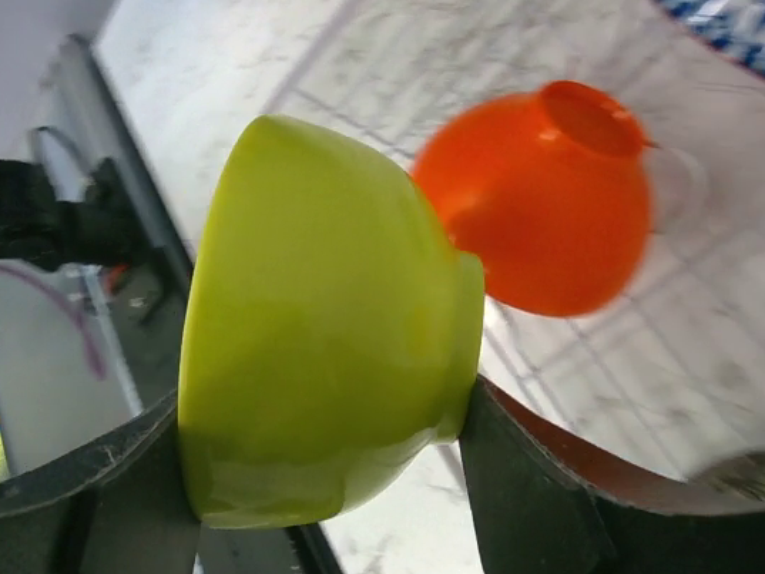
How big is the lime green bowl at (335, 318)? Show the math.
True size ≈ 8.7 cm
Opposite edges: (305, 522), (359, 143)
Apparent size = √((359 - 305)² + (522 - 143)²) = 383 px
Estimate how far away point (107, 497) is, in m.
0.078
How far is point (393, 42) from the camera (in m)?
0.398
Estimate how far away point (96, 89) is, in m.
0.648
